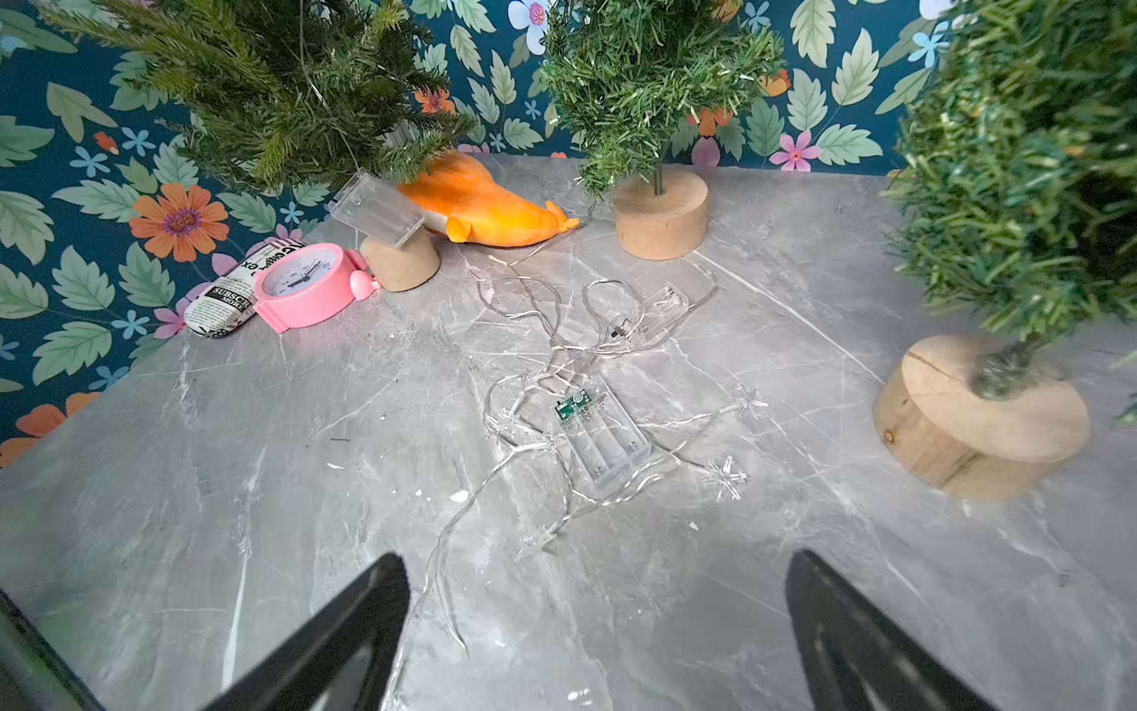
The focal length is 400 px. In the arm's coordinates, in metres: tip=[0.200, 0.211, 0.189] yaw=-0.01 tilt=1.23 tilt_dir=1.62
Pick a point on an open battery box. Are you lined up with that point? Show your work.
Open battery box: pixel (600, 440)
Going straight down, the gripper lands at: (643, 677)
Error right in the picture ≈ -0.021 m
Error up in the picture ≈ 0.143 m
Picture right, in the arm's axes = (cos(yaw), sin(yaw)) = (cos(-0.01), sin(-0.01)) = (1.000, -0.010)
Picture up, in the arm's axes = (-sin(yaw), cos(yaw)) = (0.010, 1.000)
Move = error right × picture right + error up × picture up = -0.021 × (1.000, -0.010) + 0.143 × (0.010, 1.000) = (-0.020, 0.143) m
Target = tip + move = (0.200, 0.211) + (-0.020, 0.143) = (0.180, 0.354) m
Distance to move = √((-0.020)² + 0.143²) = 0.144 m
Lined up (within 0.02 m)? 0.144 ≥ 0.02, so no
